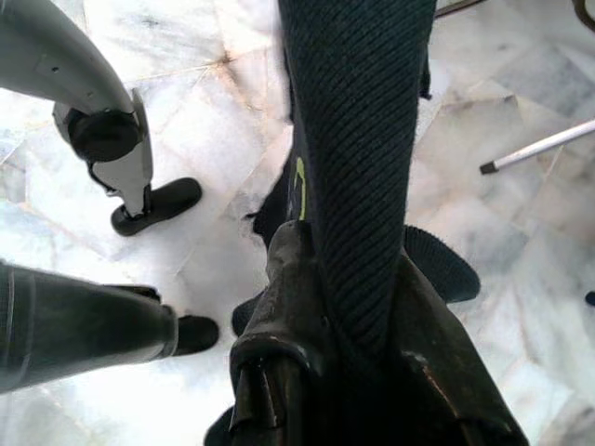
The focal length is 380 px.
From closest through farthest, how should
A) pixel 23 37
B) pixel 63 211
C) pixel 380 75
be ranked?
pixel 380 75 → pixel 23 37 → pixel 63 211

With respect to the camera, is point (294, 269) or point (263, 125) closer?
point (294, 269)

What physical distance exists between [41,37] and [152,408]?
618 millimetres

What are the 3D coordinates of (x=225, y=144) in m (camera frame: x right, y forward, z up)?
(-0.159, 0.822, 0.169)

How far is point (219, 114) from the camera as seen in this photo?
84.1 cm

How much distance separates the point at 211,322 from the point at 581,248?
0.833 metres

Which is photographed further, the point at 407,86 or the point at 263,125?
the point at 263,125

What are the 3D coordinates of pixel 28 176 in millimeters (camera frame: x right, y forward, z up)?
(-547, 760, 94)

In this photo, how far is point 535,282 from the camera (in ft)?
2.721

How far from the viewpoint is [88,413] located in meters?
0.672

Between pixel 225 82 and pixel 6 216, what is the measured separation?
526 millimetres

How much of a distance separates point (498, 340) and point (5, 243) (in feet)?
3.293

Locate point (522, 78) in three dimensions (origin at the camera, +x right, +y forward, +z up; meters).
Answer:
(0.567, 0.951, 0.364)

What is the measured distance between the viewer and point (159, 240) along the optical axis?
75.4 cm

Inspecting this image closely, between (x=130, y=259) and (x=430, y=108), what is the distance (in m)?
0.752

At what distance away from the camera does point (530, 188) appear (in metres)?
0.884

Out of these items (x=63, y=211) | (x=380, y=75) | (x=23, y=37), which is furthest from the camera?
(x=63, y=211)

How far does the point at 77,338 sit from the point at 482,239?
80.4 centimetres

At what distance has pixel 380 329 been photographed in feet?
0.191

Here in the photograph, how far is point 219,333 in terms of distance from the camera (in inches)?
28.49

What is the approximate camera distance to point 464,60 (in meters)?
0.945

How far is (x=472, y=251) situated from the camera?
83.1cm

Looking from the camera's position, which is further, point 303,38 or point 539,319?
point 539,319
